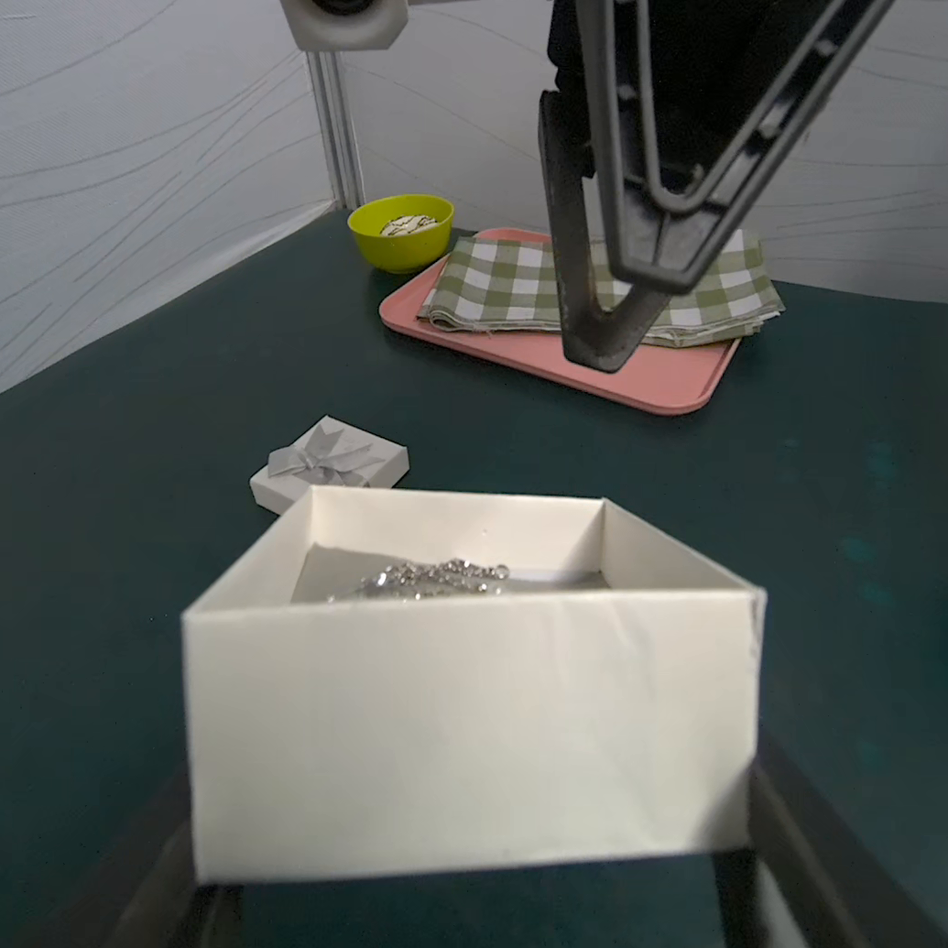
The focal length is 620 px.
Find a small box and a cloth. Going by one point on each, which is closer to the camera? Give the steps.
Small box: at (331, 463), depth ≈ 39.9 cm
Cloth: at (505, 288), depth ≈ 59.8 cm
Comparison: 39.9 < 59.8
Closer: small box
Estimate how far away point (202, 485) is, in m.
0.43
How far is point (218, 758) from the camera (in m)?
0.07
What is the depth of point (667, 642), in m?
0.07
